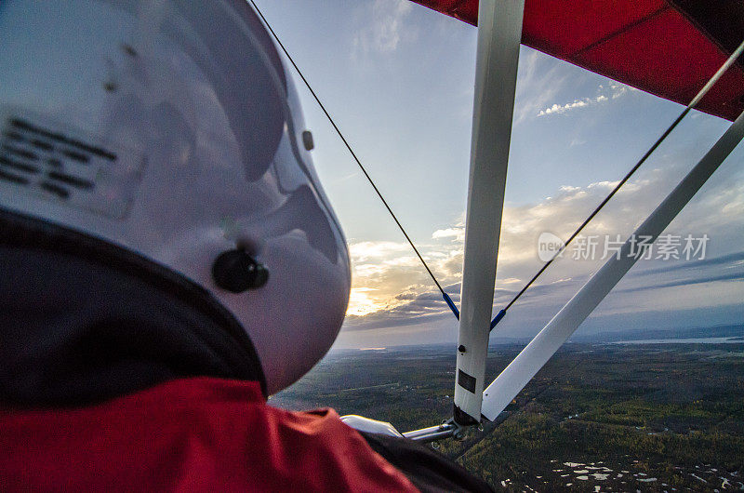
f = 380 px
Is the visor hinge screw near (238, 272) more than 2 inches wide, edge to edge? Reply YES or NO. NO
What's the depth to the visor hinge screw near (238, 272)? around 7.2 inches
